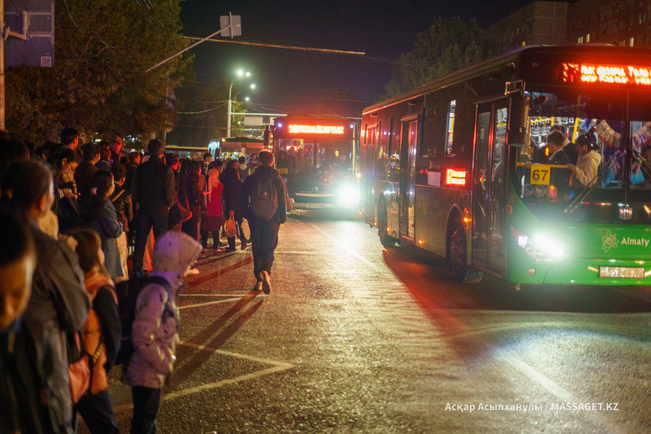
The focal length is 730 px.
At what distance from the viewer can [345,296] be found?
955 centimetres

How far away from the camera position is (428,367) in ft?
20.6

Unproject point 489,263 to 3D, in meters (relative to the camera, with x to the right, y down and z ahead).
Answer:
(2.11, 0.60, 9.38)

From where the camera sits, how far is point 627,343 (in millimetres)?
7211

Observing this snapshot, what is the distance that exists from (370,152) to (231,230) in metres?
4.77

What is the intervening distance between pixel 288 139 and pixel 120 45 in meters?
6.88

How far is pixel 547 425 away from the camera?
4.86 m

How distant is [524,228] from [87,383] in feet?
20.6

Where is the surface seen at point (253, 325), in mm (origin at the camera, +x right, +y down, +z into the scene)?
(-772, 1168, 7809)

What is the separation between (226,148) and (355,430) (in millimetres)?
41429

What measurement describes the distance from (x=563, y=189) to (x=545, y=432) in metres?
4.51

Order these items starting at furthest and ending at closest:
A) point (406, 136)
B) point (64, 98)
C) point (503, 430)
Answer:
1. point (64, 98)
2. point (406, 136)
3. point (503, 430)

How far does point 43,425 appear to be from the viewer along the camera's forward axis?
9.71 ft

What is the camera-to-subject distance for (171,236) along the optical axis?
3.89 m

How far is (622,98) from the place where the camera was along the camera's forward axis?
28.7 feet

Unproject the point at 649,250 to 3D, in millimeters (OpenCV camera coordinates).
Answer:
(3885, 404, 8734)

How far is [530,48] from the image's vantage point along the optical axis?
862 cm

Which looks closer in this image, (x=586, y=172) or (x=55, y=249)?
(x=55, y=249)

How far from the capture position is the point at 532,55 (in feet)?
28.0

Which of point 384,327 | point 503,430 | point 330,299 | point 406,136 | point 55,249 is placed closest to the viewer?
point 55,249

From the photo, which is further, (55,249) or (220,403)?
(220,403)

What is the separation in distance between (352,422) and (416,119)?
895 centimetres

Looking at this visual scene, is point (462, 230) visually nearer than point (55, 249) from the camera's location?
No
